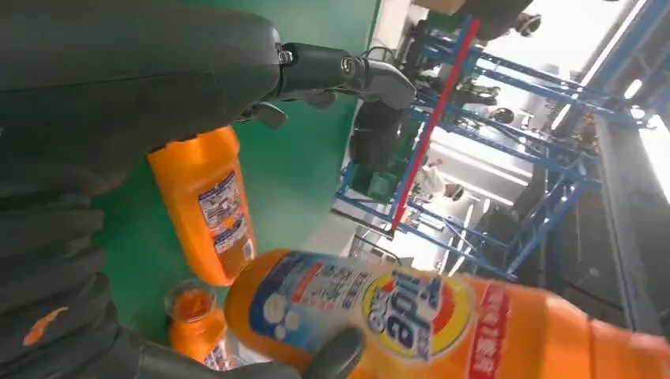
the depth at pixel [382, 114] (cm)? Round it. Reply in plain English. The range from the camera to pixel [382, 114] is 95 cm.
